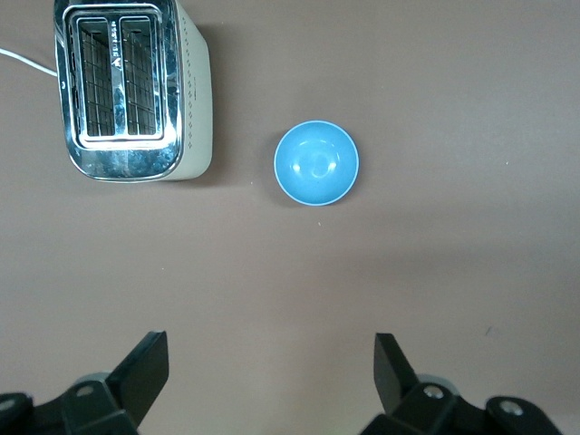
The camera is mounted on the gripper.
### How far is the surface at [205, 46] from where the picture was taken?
55.0 cm

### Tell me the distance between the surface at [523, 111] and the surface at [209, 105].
52.9 cm

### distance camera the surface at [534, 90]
59.2 cm

